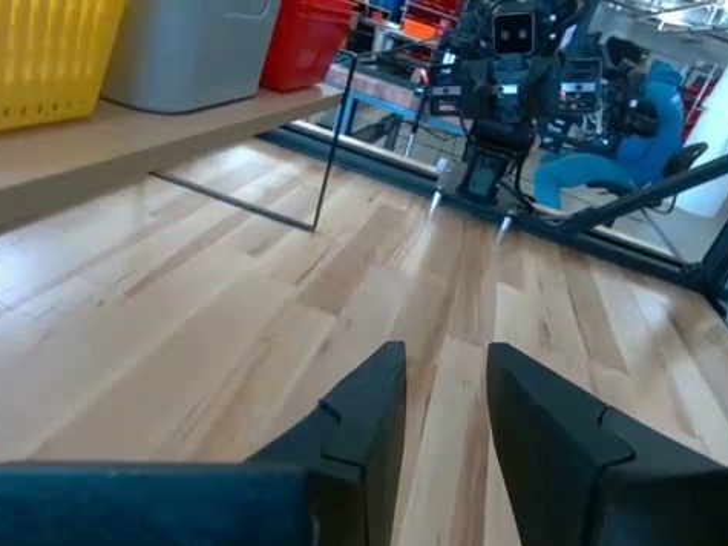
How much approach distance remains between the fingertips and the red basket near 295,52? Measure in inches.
Roughly 11.6 inches ahead of the tips.
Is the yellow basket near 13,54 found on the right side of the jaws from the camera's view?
No
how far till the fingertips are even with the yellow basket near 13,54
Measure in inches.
Roughly 3.2 inches ahead of the tips.
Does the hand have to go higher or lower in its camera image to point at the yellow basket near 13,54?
Up from the camera's view.
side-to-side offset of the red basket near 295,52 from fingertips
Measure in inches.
For the red basket near 295,52: 3.7 inches left.
